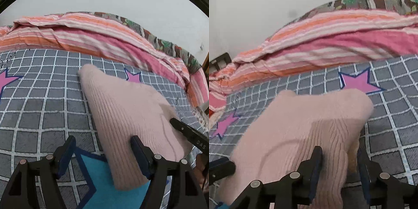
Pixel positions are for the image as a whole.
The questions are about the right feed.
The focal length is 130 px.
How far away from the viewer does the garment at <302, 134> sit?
About 157 millimeters
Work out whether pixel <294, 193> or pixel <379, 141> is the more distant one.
Pixel <379, 141>
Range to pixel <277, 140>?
About 167 millimeters
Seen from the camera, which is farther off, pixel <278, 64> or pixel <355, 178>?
Pixel <278, 64>
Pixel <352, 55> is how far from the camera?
About 353 millimeters
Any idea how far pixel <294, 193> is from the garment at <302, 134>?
About 93 millimeters
